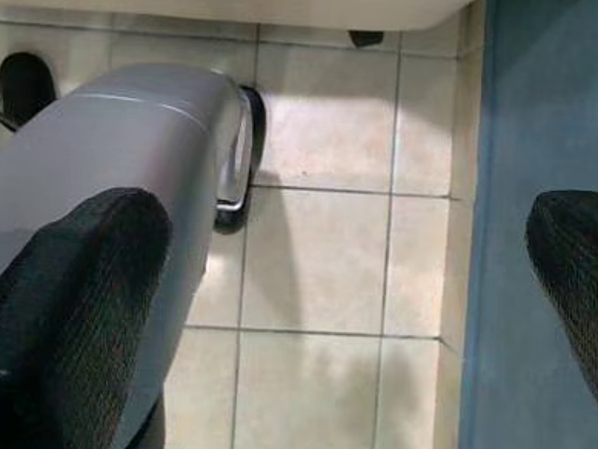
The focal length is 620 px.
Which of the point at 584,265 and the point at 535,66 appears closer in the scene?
the point at 584,265

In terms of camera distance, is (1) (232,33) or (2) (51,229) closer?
(2) (51,229)

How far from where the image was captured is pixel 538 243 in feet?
0.339

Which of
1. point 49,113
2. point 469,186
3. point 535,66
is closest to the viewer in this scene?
point 49,113

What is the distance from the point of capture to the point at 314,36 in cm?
74.2

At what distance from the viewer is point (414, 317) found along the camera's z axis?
810 mm

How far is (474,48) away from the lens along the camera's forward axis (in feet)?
2.267

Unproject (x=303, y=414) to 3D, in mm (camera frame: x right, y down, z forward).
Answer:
(6, 242, 827)

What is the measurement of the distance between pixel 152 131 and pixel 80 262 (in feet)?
0.534

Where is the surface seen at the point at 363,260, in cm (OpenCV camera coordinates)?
(8.2, 4.5, 79.4)

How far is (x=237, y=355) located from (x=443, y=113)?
400 millimetres

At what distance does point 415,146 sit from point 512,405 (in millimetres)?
318

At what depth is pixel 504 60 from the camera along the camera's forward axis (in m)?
0.626

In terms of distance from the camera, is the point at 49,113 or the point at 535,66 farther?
the point at 535,66

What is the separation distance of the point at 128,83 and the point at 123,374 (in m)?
0.196

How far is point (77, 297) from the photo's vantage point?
7.2cm

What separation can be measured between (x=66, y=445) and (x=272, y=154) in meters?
0.704

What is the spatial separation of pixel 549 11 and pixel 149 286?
53.3cm

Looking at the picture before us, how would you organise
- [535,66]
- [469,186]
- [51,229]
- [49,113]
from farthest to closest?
1. [469,186]
2. [535,66]
3. [49,113]
4. [51,229]

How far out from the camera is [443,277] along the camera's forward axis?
0.799 metres

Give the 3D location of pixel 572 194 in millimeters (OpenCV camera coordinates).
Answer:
(43, -5, 96)

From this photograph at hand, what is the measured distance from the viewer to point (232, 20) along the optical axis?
27.63 inches

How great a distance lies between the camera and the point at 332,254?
791 mm
